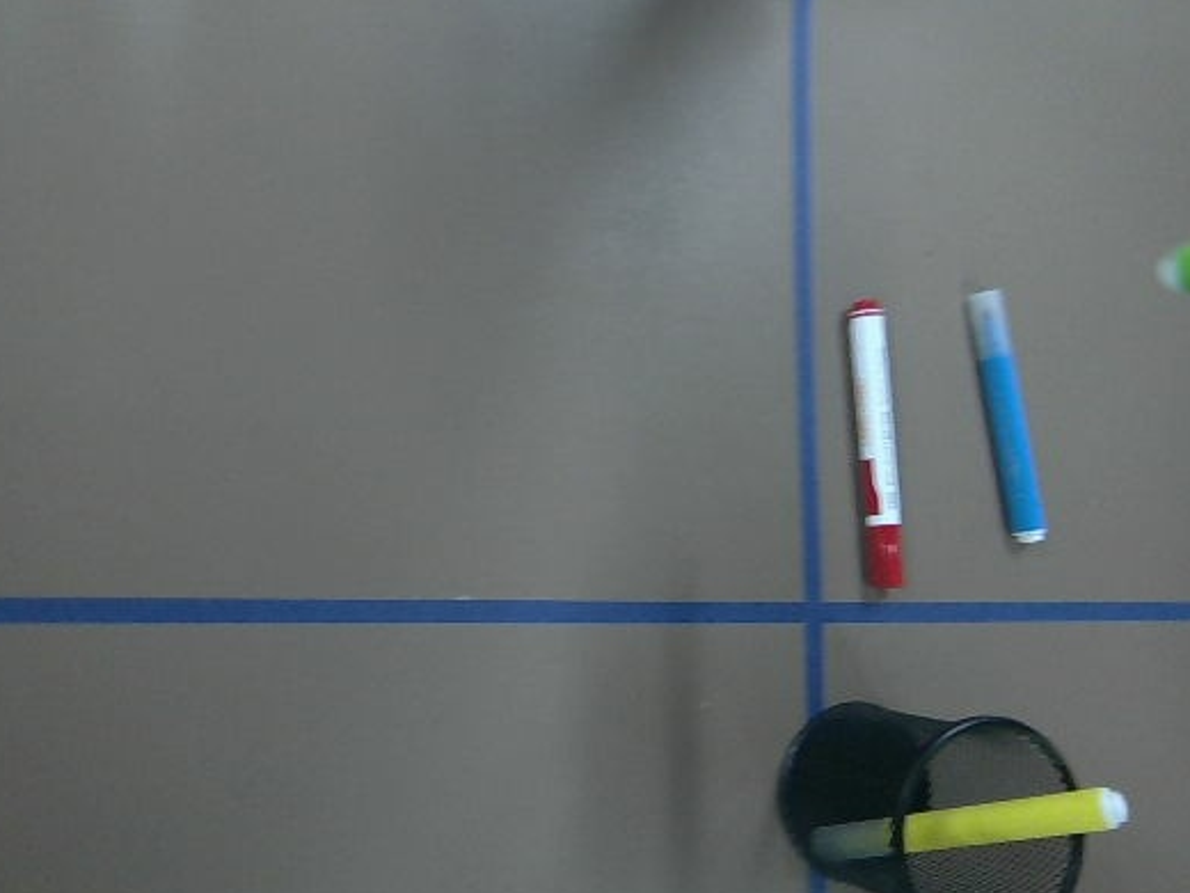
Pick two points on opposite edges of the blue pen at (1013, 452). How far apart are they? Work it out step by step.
Actual span ≈ 13.3 cm
Endpoints: (983, 291), (1030, 541)
Span in pixels = √((1030 − 983)² + (541 − 291)²) = 254 px
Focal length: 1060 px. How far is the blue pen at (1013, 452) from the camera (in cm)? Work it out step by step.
Distance from the camera = focal length × actual span ÷ span in pixels = 1060 × 13.3 ÷ 254 = 55.5 cm
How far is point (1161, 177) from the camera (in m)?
0.620
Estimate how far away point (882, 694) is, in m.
0.520
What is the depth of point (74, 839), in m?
0.407
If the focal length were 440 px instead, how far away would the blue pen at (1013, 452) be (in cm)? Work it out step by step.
Distance from the camera = focal length × actual span ÷ span in pixels = 440 × 13.3 ÷ 254 = 23.0 cm
